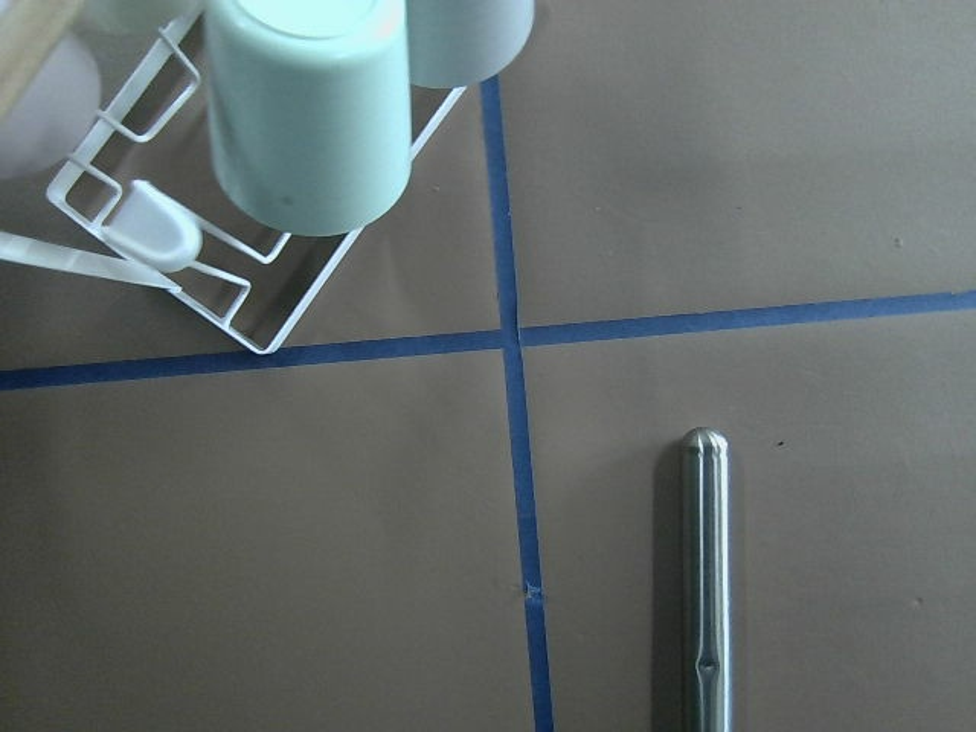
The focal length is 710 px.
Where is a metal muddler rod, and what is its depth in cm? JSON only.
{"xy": [703, 449], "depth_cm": 36.2}
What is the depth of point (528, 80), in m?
0.358
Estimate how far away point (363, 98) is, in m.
0.222
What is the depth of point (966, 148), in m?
0.367
